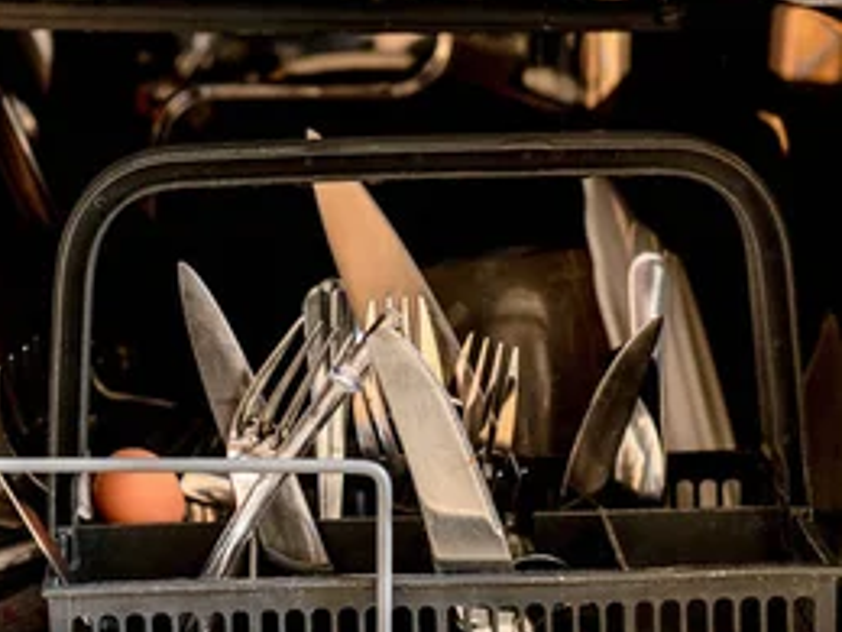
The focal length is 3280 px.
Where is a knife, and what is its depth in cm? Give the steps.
Location: (225, 400)
Edges: (179, 264), (306, 572)
Apparent span = √((306 - 179)² + (572 - 264)²) = 333 px
True span ≈ 9.9 cm
Depth = focal length · true span / apparent span = 3280 · 9.9 / 333 = 97.5 cm
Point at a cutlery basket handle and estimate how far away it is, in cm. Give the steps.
Location: (438, 166)
Edges: (63, 231), (788, 251)
Apparent span = √((788 - 63)² + (251 - 231)²) = 725 px
True span ≈ 21.6 cm
Depth = focal length · true span / apparent span = 3280 · 21.6 / 725 = 97.7 cm
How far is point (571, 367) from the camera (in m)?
1.101
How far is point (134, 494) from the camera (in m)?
0.992
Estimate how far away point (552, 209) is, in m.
1.216
